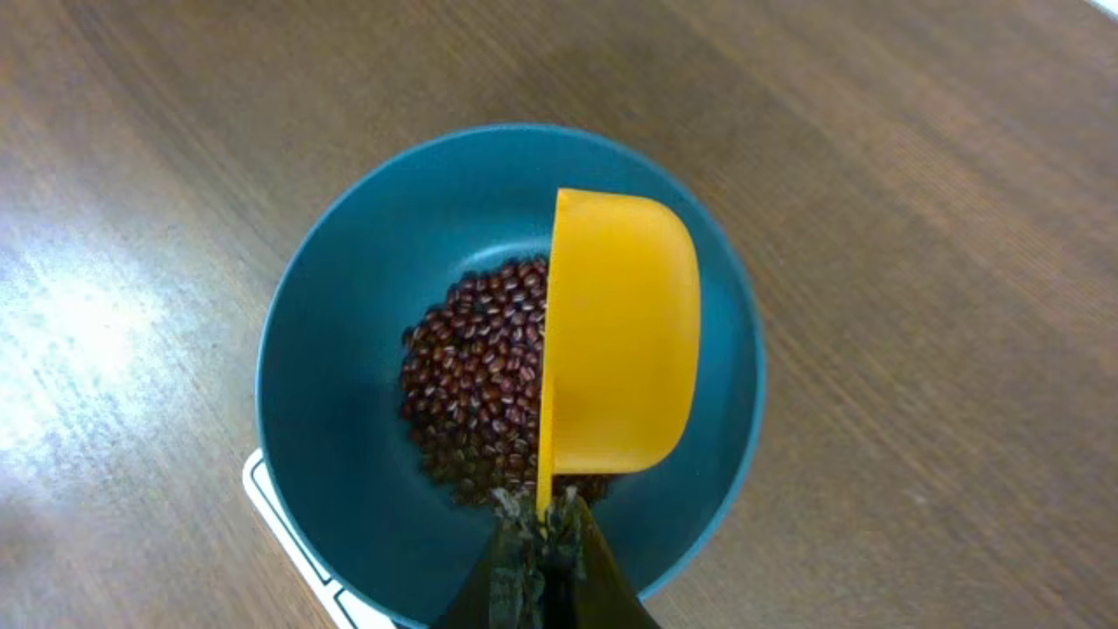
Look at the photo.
**Question:** I'd like the distance from the camera to the bowl at (x=448, y=212). Tell me briefly.
**Answer:** Depth: 235 mm.

**Question:** Work out how far the yellow scoop at (x=622, y=280) is from the camera's viewpoint. Tell me briefly.
**Answer:** I'd estimate 106 mm.

**Question:** Does the yellow scoop at (x=622, y=280) have a width larger than 60 mm? Return a boolean.
**Answer:** False

**Question:** How much length does the yellow scoop at (x=622, y=280) have? Tell me briefly.
**Answer:** Probably 55 mm.

